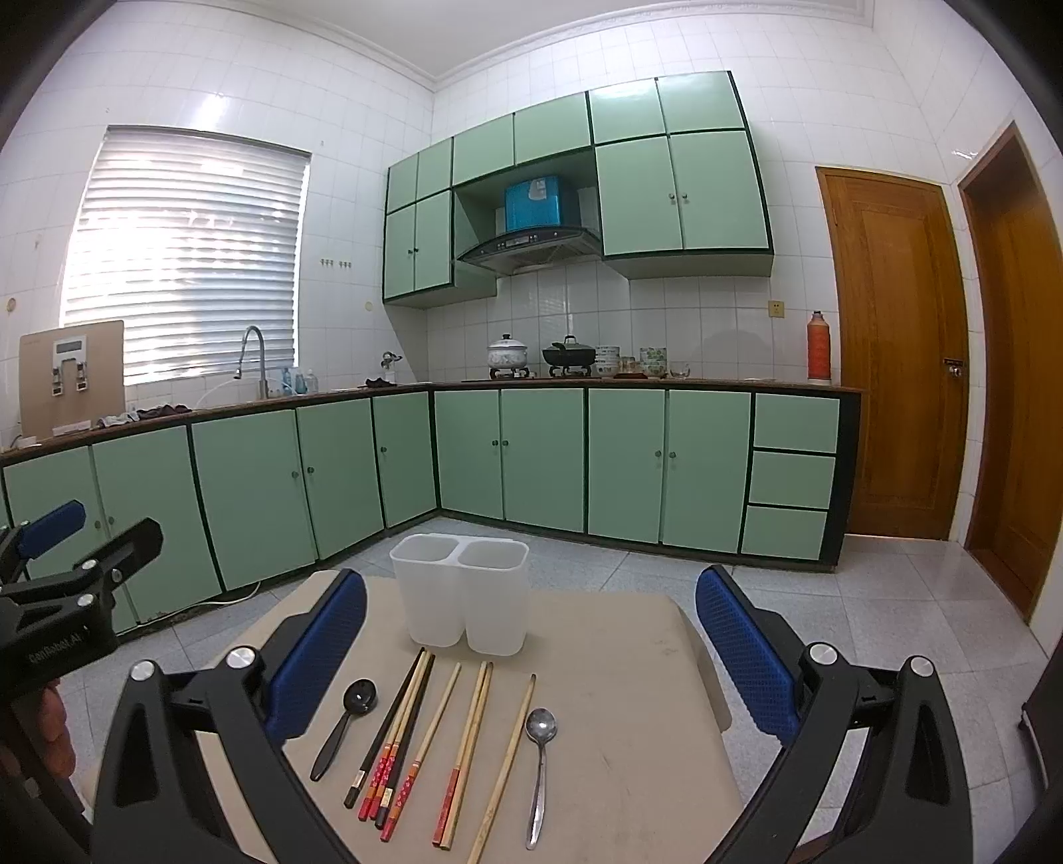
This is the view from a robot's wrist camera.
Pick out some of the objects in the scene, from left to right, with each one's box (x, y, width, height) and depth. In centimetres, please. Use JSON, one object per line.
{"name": "wooden door", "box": [296, 399, 87, 159], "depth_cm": 171.9}
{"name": "black spoon", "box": [310, 679, 67, 103], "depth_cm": 32.9}
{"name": "wooden chopstick", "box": [373, 654, 63, 175], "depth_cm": 30.2}
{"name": "wooden door", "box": [435, 390, 69, 129], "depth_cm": 218.8}
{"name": "black range hood", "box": [459, 225, 144, 51], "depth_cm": 202.1}
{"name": "white cooking pot", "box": [488, 334, 40, 36], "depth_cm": 222.8}
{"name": "silver metal spoon", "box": [525, 708, 32, 142], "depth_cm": 31.5}
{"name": "wooden door", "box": [588, 389, 77, 154], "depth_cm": 174.5}
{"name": "red thermos bottle", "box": [807, 310, 25, 72], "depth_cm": 149.0}

